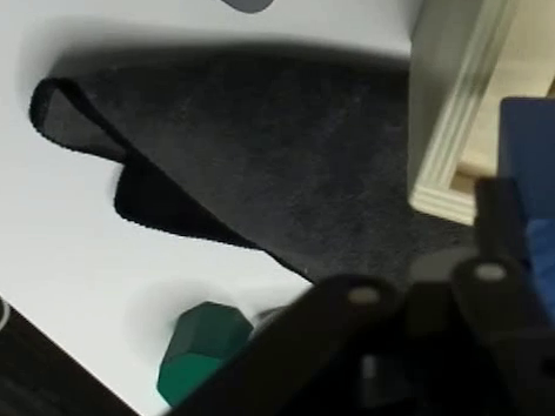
Please report how much more distance separates the camera from the surface at x=261, y=153 than from the surface at x=528, y=29. 14.3 centimetres
Find the distance between the surface at x=79, y=37 and the camera. 38.9 centimetres
closer one? the surface at x=476, y=151 / the surface at x=142, y=75 The surface at x=476, y=151
